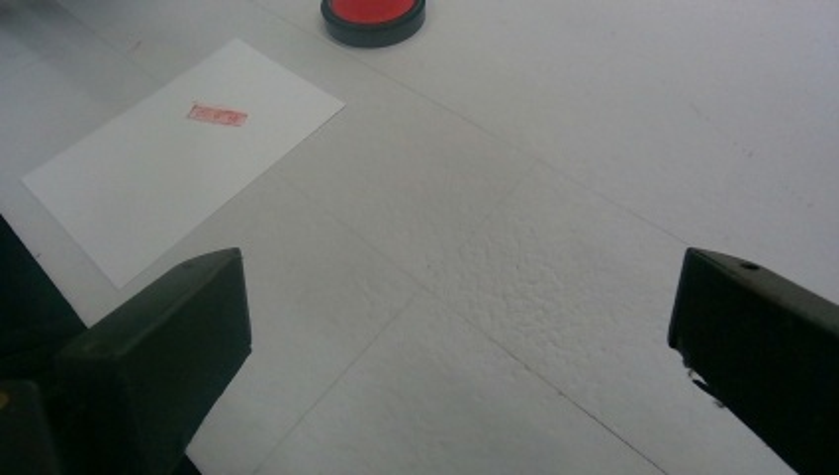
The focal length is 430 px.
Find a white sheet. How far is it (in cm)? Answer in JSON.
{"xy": [179, 149], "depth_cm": 23.8}
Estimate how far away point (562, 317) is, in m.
0.180
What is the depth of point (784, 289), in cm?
7.0
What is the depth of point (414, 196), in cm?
21.4
